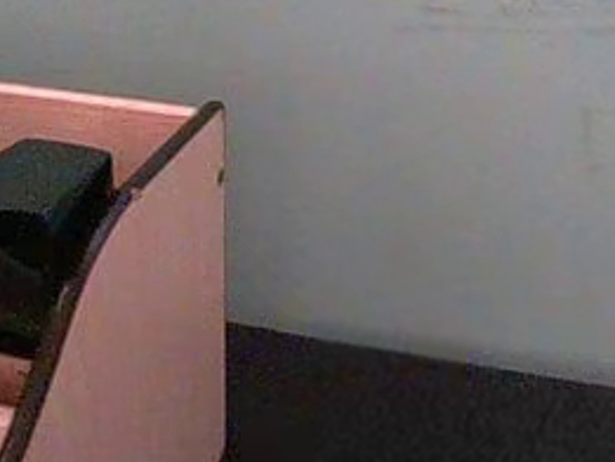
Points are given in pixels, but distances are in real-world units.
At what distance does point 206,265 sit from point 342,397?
113mm

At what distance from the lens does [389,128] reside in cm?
37.9

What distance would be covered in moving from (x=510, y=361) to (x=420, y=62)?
145 mm

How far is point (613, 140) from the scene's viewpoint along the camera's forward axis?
1.182ft

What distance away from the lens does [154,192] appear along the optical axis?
242 mm

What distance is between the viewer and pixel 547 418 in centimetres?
37.3

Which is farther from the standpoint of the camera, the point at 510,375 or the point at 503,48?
the point at 510,375

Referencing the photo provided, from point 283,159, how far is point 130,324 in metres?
0.17

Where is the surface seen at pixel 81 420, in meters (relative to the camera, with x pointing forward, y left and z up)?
(0.219, 0.053, -0.044)

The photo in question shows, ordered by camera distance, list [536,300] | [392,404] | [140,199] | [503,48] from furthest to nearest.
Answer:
[536,300] > [392,404] > [503,48] > [140,199]

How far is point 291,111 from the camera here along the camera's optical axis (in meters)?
0.39

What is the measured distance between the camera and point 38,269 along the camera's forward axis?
0.693 feet

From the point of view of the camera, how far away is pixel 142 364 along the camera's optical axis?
0.25m

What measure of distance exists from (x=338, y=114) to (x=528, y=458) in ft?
0.51

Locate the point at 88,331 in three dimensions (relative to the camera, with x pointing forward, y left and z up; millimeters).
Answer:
(214, 50, -23)

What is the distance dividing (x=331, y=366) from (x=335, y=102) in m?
0.11

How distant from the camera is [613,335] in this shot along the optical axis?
15.78 inches

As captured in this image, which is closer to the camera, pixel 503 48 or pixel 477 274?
pixel 503 48

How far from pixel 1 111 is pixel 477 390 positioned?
217 millimetres

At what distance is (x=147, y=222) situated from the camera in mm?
239

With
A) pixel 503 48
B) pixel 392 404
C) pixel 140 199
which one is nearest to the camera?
pixel 140 199

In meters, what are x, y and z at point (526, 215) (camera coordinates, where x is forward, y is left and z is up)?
(0.384, -0.091, 0.006)
